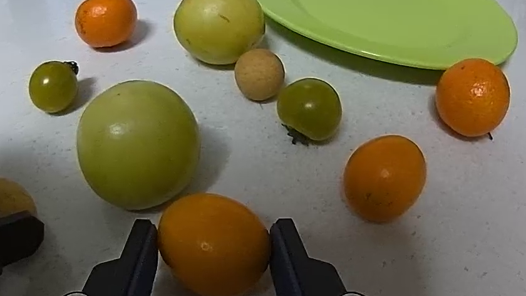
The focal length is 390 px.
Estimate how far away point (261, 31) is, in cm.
21.0
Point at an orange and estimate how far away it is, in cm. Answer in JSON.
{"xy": [212, 241], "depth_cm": 10.7}
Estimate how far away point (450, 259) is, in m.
0.12
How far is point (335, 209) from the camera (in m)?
0.15
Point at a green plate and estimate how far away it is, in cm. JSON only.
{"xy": [376, 4], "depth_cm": 27.6}
